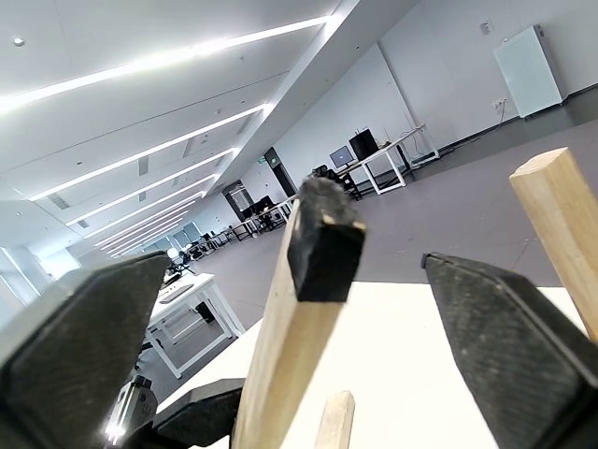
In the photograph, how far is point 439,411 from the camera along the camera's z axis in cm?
31.0

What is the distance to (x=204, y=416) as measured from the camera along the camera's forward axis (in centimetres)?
15.7

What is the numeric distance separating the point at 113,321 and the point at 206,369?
74.1 centimetres

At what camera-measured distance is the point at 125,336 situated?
73 mm

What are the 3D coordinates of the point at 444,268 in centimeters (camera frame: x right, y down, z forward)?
(4.5, 0.9, 8.8)

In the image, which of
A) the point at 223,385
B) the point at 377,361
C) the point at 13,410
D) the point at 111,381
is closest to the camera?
the point at 13,410

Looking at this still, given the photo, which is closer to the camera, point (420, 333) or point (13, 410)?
point (13, 410)

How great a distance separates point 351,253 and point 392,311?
1.650 feet

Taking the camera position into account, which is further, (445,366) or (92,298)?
(445,366)

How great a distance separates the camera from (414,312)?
483 mm

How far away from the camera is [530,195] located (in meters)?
0.157

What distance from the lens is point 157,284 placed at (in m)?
0.087

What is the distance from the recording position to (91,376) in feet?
0.201

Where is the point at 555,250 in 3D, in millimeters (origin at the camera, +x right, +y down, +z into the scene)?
(143, 5, 156)

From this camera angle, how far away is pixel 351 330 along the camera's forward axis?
21.09 inches

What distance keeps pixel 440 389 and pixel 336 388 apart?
14.9 cm

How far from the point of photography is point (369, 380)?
1.322ft

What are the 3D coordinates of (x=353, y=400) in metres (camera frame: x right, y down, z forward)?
(0.074, 0.211, 0.373)

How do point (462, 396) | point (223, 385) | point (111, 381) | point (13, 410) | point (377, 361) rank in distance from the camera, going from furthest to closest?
point (377, 361)
point (462, 396)
point (223, 385)
point (111, 381)
point (13, 410)

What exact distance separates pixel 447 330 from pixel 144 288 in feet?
0.299

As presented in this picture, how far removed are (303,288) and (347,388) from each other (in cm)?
40.7

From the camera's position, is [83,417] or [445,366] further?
[445,366]

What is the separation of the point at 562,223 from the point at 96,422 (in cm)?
21.0
